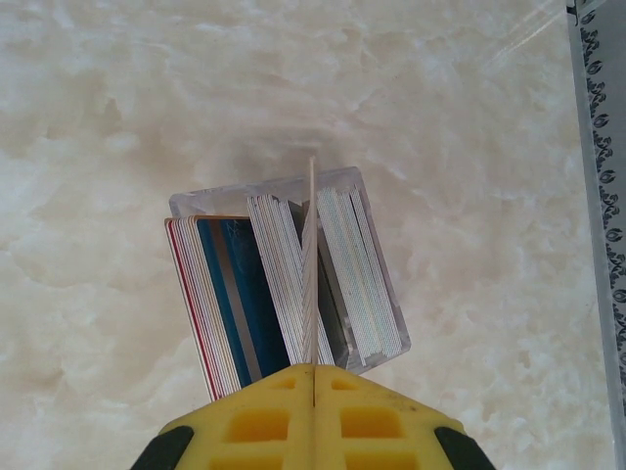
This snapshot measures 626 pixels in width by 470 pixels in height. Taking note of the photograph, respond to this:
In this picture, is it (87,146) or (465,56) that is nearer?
(87,146)

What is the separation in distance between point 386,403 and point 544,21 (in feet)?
1.319

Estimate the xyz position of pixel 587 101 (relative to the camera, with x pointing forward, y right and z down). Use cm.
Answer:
(41.3, 29.7, -14.9)

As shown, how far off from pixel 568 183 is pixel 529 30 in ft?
0.454

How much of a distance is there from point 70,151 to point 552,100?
368mm

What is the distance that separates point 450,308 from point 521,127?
0.544 feet

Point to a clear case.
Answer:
[383, 328]

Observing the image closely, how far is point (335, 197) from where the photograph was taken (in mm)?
172

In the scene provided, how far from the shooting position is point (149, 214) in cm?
21.8

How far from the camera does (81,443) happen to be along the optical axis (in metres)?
0.193

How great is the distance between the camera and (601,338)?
307 millimetres

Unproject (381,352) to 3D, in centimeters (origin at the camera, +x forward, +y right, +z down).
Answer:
(18.5, 3.3, 5.4)

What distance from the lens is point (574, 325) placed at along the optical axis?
301 millimetres

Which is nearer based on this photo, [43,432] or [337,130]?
[43,432]

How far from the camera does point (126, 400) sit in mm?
201

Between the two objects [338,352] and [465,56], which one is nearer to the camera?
[338,352]

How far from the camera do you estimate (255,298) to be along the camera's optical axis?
16.4 centimetres

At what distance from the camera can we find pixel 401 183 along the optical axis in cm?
27.1
